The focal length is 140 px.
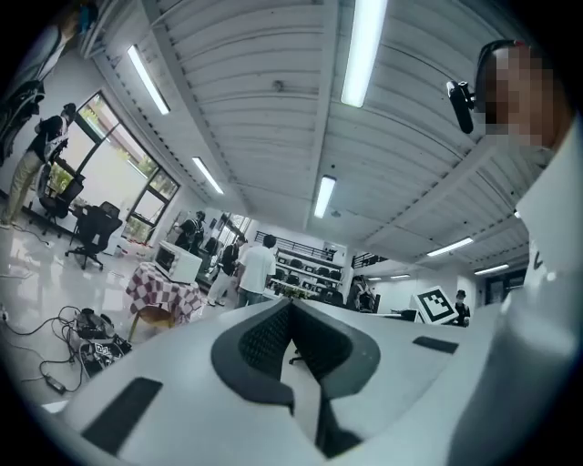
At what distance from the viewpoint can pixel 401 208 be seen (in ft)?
7.252

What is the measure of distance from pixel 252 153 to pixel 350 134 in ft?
5.383

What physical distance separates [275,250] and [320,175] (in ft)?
7.362

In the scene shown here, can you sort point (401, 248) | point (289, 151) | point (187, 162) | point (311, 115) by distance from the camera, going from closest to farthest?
point (311, 115)
point (289, 151)
point (187, 162)
point (401, 248)

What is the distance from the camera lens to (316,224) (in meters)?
3.960

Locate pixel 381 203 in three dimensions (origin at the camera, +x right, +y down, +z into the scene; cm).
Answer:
(176.7, -54.8, 232.4)

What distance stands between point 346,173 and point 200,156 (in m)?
3.057

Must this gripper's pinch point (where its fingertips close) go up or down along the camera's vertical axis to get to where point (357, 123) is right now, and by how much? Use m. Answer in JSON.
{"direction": "up", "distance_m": 1.325}

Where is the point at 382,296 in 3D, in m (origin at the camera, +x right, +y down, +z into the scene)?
(4.347, 3.021, 5.365)

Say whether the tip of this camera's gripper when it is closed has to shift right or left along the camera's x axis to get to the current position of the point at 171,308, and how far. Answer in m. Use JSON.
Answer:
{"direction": "left", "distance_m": 1.114}

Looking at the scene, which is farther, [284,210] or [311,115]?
[284,210]

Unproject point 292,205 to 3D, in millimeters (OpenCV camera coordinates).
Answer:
(96, -680, 3452)

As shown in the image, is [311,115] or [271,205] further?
[271,205]

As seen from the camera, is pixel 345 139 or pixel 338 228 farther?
pixel 338 228

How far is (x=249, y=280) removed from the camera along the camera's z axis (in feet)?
5.902

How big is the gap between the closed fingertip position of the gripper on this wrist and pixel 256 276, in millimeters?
1863

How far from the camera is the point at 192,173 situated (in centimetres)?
333.8

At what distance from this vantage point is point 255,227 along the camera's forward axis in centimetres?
519.1

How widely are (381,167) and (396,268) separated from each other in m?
4.671

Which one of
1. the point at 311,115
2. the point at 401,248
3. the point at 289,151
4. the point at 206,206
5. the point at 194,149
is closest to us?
the point at 311,115

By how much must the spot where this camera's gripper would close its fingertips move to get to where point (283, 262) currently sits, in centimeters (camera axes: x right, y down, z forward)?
(-14.7, 75.1, 341.8)

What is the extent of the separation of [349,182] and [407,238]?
2.404 metres

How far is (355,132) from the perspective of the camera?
4.508 feet

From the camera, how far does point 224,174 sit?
276.0 centimetres

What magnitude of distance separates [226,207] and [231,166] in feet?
6.648

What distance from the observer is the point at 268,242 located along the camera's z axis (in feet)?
6.944

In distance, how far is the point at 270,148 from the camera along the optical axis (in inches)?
80.22
